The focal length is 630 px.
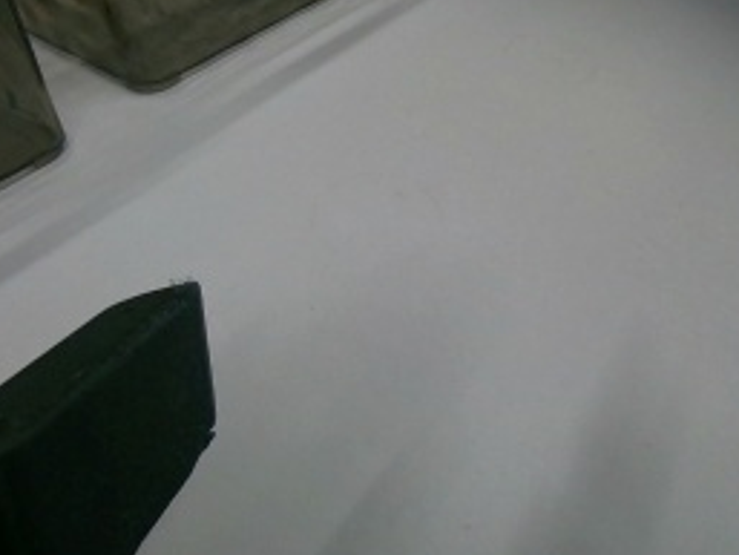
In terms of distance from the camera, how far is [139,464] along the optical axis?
0.258ft

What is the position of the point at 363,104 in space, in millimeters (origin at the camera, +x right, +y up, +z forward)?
(-1, 63, 228)

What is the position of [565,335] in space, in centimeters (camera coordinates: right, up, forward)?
(5.3, -1.6, 16.3)

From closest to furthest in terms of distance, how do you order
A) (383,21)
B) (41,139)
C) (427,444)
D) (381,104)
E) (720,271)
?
1. (427,444)
2. (720,271)
3. (41,139)
4. (381,104)
5. (383,21)

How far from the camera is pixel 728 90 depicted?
24.2cm

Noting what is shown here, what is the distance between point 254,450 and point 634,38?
24.0 cm

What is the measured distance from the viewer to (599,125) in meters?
0.223

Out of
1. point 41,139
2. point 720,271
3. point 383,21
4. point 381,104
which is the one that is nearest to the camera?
point 720,271

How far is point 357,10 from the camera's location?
0.891 feet

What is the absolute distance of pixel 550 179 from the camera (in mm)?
203

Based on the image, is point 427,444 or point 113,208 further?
point 113,208

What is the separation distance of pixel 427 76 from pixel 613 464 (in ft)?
0.534

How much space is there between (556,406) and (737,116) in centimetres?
16.2

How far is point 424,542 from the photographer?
0.424ft

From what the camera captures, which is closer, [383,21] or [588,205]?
[588,205]

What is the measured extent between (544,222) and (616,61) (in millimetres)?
111

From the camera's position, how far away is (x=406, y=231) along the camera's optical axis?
18.7 cm

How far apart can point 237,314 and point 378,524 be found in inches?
2.57

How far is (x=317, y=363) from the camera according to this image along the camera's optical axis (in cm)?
15.7

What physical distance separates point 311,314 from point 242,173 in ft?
0.196

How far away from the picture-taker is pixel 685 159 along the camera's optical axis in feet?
0.694

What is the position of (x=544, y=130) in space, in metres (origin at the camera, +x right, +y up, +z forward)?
(0.064, 0.054, 0.221)
